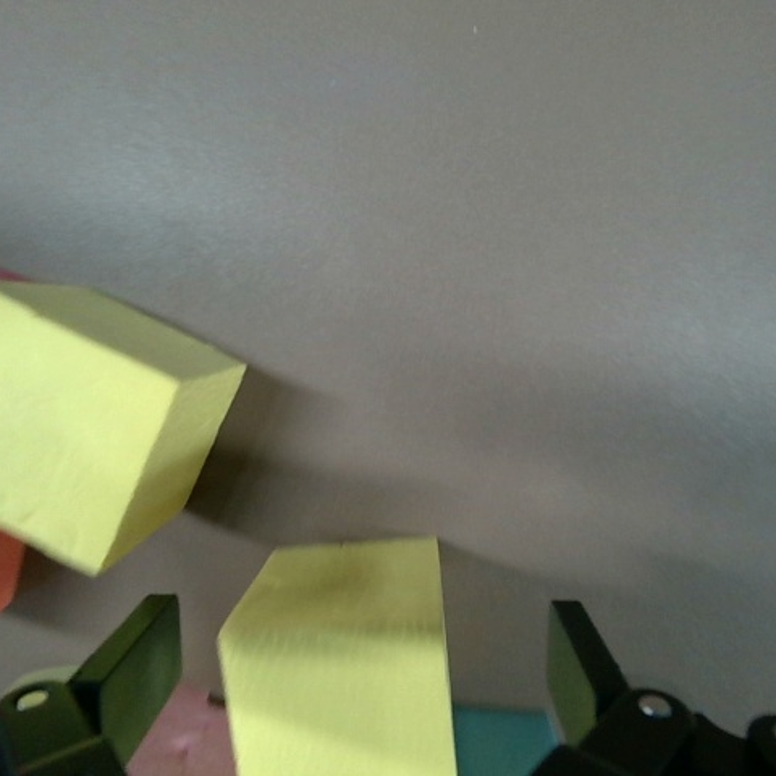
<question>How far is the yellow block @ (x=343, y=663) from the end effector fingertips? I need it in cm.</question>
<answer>1.0 cm</answer>
